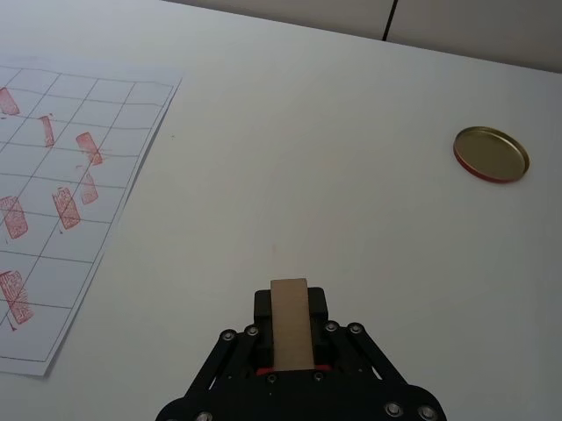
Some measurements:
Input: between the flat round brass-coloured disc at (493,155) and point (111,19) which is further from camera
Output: Point (111,19)
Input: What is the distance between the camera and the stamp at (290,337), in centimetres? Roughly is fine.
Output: ~16 centimetres
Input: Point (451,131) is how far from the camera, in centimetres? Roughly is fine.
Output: ~33 centimetres
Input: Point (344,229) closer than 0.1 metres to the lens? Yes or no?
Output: No
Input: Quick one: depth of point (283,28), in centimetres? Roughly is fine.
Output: ~40 centimetres
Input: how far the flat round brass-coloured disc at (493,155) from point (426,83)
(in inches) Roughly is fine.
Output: ~4 inches
